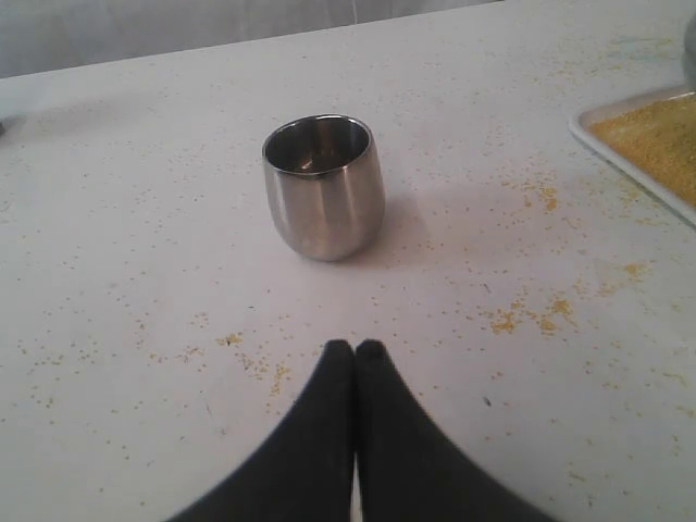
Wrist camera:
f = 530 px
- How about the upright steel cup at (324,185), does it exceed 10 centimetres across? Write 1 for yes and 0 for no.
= 0
